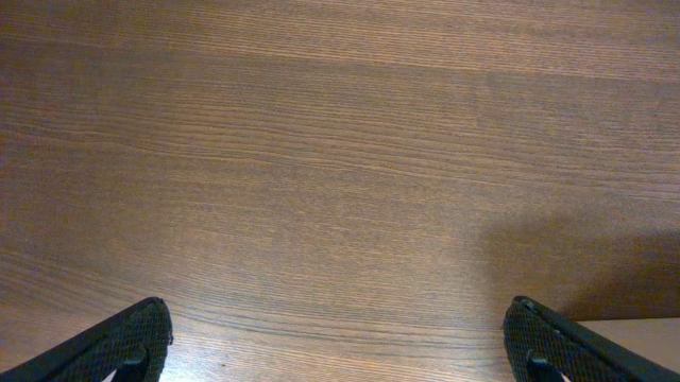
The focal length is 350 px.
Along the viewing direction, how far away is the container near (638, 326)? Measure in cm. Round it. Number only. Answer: 30
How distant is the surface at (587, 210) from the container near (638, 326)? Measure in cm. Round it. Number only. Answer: 11
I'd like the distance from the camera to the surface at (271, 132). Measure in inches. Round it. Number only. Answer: 13
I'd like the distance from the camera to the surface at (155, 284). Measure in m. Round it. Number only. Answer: 0.34
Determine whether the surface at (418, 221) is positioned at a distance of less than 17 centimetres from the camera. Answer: no
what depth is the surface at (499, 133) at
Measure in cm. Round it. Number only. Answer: 32
